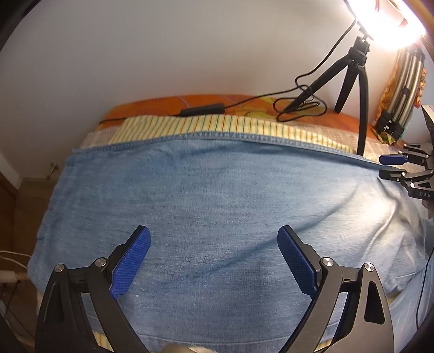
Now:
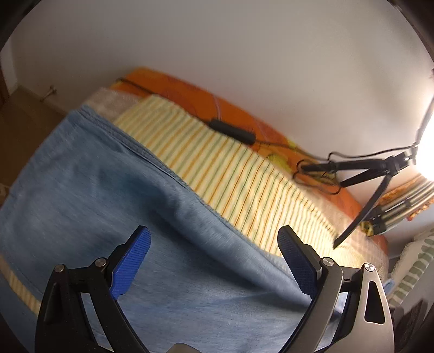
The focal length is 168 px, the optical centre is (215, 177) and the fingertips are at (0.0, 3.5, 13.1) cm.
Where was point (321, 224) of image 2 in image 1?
[329, 146]
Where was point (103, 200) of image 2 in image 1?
[110, 201]
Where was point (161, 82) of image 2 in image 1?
[133, 108]
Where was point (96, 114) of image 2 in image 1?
[88, 149]
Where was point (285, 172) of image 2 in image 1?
[267, 118]
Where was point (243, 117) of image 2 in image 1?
[210, 98]
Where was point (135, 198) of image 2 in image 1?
[135, 188]
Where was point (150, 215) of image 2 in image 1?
[150, 196]
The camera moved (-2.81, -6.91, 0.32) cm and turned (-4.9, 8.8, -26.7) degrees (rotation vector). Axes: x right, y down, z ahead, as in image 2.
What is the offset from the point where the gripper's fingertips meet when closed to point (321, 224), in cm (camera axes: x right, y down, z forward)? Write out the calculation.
In image 1: (329, 146)
Lens distortion: too large to triangulate
Depth ≈ 23.5 cm
Right of the camera ≈ 18.1 cm
Down from the camera ≈ 7.9 cm
Offset = (right, down, depth) − fingertips = (18.1, 7.9, 23.5) − (0.0, 3.5, 13.1) = (18.1, 4.4, 10.4) cm
Between the fingers? no
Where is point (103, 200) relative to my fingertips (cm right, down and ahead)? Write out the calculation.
In image 1: (110, 201)
Lens distortion: too large to triangulate
Depth ≈ 13.6 cm
Right of the camera ≈ -10.9 cm
Down from the camera ≈ 2.2 cm
Offset = (right, down, depth) − fingertips = (-10.9, 2.2, 13.6) − (0.0, 3.5, 13.1) = (-10.9, -1.3, 0.5) cm
Between the fingers? no
